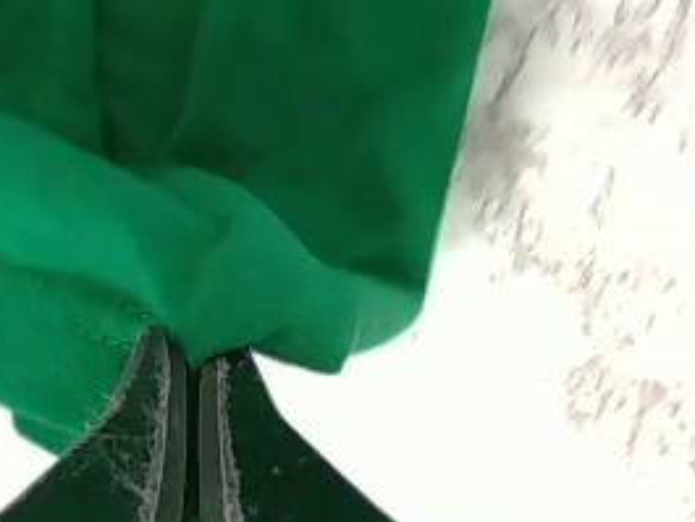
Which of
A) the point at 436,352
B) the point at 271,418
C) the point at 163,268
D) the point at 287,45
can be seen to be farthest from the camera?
the point at 436,352

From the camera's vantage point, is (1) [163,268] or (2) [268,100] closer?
(1) [163,268]

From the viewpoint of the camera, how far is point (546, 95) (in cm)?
23.8

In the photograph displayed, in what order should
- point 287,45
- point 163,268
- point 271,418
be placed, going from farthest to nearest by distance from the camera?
point 287,45 → point 163,268 → point 271,418

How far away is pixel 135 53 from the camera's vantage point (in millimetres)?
244

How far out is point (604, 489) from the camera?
0.876 feet

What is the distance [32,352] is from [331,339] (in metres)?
0.05

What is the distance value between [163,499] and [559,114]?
173 mm

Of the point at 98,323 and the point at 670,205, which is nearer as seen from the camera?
the point at 98,323

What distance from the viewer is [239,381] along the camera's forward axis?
0.12m

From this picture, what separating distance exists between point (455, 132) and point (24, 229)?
11.4cm

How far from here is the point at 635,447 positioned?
0.26m

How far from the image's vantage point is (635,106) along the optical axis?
235mm

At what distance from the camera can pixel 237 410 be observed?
110 millimetres

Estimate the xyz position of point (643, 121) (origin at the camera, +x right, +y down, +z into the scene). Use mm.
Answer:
(65, -31, 236)

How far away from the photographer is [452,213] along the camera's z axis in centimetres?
25.2

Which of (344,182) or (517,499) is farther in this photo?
(517,499)

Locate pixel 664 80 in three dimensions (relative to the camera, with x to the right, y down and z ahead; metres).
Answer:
(0.068, -0.040, 0.232)

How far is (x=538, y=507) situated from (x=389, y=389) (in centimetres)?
4.8

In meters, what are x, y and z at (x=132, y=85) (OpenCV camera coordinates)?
(-0.053, -0.043, 0.245)

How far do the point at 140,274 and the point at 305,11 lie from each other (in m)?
0.11

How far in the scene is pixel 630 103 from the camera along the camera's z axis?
23.5cm

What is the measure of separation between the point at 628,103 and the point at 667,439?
8.2cm
